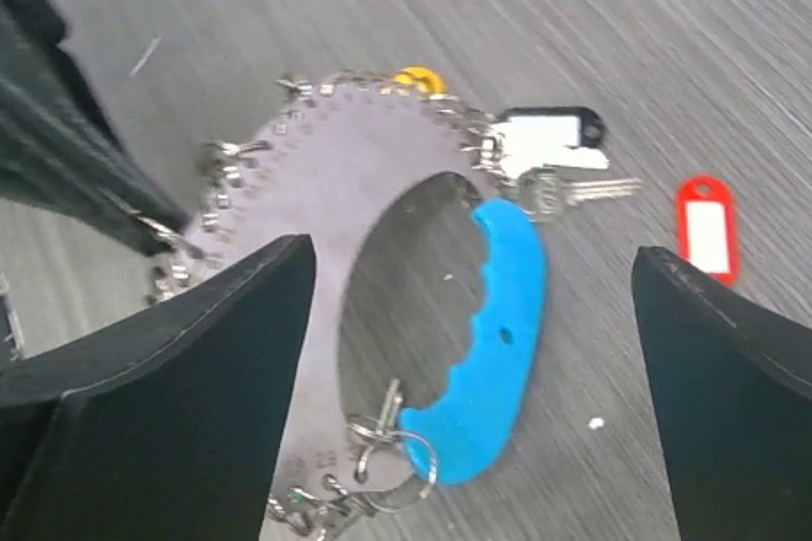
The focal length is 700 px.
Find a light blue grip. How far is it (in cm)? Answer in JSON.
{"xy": [468, 428], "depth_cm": 21.7}
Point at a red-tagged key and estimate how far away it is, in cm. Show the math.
Position in the image: (704, 203)
Edge pixels: (677, 233), (734, 229)
Apparent span = sqrt((734 - 677)**2 + (233 - 229)**2) = 57 px
Physical span ~ 2.2 cm
Distance = focal length * physical span / apparent span = 700 * 2.2 / 57 = 27.0 cm
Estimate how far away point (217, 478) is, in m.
0.100
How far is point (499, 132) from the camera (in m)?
0.304
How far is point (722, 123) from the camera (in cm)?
29.6
